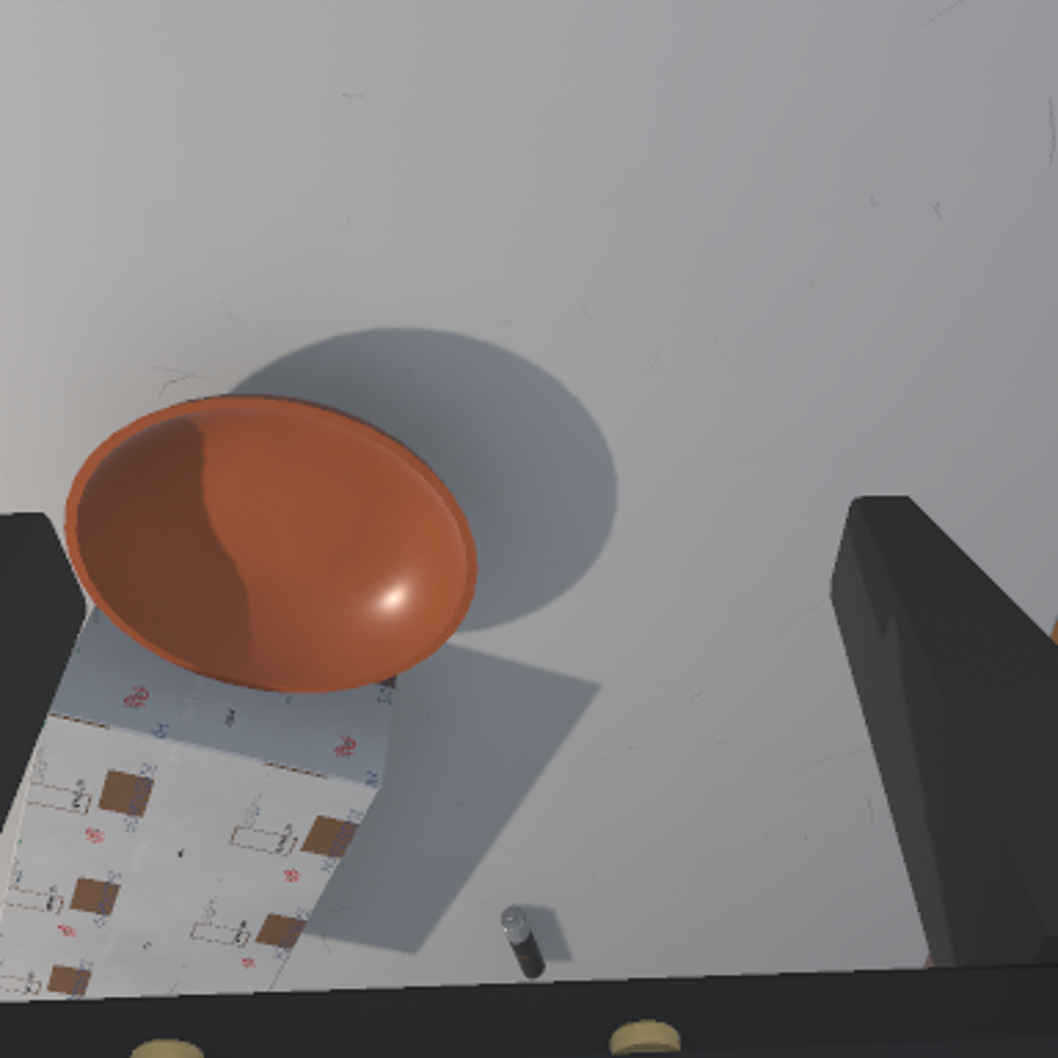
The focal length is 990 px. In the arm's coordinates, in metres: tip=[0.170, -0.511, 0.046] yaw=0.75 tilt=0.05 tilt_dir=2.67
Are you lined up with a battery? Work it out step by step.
Battery: pixel (522, 940)
Spot straight below the gripper: (499, 160)
Gap right in the picture ≈ -0.003 m
Gap up in the picture ≈ -0.339 m
Picture right, in the arm's axes = (cos(yaw), sin(yaw)) = (cos(0.75), sin(0.75)) = (0.732, 0.682)
Picture up, in the arm's axes = (-sin(yaw), cos(yaw)) = (-0.682, 0.732)
Move = gap right × picture right + gap up × picture up = -0.003 × (0.732, 0.682) + (-0.339) × (-0.682, 0.732) = (0.229, -0.250) m
Target = tip + move = (0.170, -0.511) + (0.229, -0.250) = (0.399, -0.761) m
Length of the move = √(0.229² + (-0.250)²) = 0.339 m
Lined up (within 0.02 m)? 0.339 ≥ 0.02, so no
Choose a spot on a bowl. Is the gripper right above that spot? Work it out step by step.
Bowl: pixel (271, 544)
Spot straight below the gripper: (499, 160)
Gap right in the picture ≈ -0.072 m
Gap up in the picture ≈ -0.116 m
Picture right, in the arm's axes = (cos(yaw), sin(yaw)) = (cos(0.75), sin(0.75)) = (0.732, 0.682)
Picture up, in the arm's axes = (-sin(yaw), cos(yaw)) = (-0.682, 0.732)
Move = gap right × picture right + gap up × picture up = -0.072 × (0.732, 0.682) + (-0.116) × (-0.682, 0.732) = (0.026, -0.134) m
Target = tip + move = (0.170, -0.511) + (0.026, -0.134) = (0.196, -0.645) m
Length of the move = √(0.026² + (-0.134)²) = 0.136 m
Lined up (within 0.02 m)? 0.136 ≥ 0.02, so no
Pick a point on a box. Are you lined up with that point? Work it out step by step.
Box: pixel (177, 827)
Spot straight below the gripper: (499, 160)
Gap right in the picture ≈ -0.105 m
Gap up in the picture ≈ -0.196 m
Picture right, in the arm's axes = (cos(yaw), sin(yaw)) = (cos(0.75), sin(0.75)) = (0.732, 0.682)
Picture up, in the arm's axes = (-sin(yaw), cos(yaw)) = (-0.682, 0.732)
Move = gap right × picture right + gap up × picture up = -0.105 × (0.732, 0.682) + (-0.196) × (-0.682, 0.732) = (0.057, -0.215) m
Target = tip + move = (0.170, -0.511) + (0.057, -0.215) = (0.227, -0.726) m
Length of the move = √(0.057² + (-0.215)²) = 0.222 m
Lined up (within 0.02 m)? 0.222 ≥ 0.02, so no
